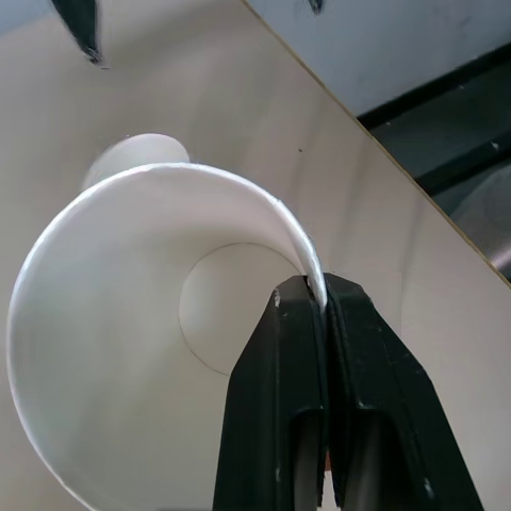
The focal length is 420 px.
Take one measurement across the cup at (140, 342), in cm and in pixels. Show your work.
Actual span ≈ 7.4 cm
Edges: (61, 482), (236, 175)
Span in pixels = sqrt((236 - 61)^2 + (482 - 175)^2) = 353 px
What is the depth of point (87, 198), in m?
0.09
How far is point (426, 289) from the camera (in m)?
0.28
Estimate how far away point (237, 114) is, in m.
0.38
